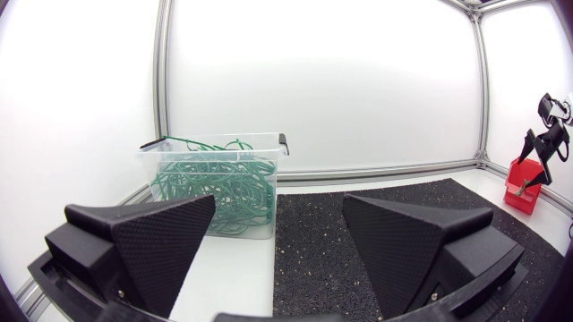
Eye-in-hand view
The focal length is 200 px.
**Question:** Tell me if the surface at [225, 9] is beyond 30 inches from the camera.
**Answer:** nope

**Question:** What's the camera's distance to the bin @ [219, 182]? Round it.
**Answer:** 12 inches

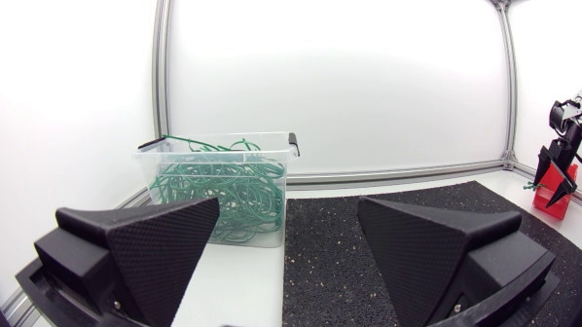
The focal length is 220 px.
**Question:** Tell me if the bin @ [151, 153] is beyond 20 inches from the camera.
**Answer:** nope

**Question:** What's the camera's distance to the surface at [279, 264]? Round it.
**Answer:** 13 inches

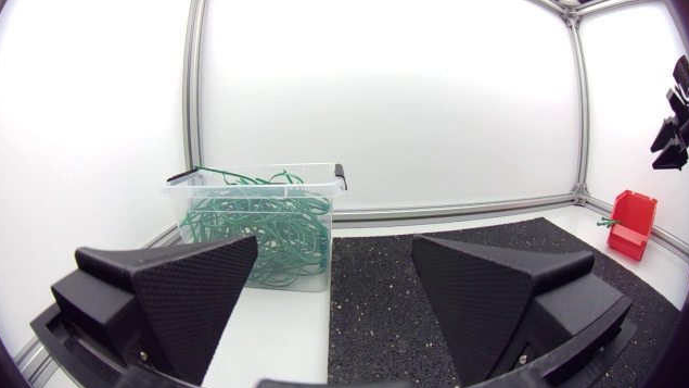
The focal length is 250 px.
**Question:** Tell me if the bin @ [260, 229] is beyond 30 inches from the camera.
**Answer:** nope

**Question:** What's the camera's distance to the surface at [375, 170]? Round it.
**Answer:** 25 inches

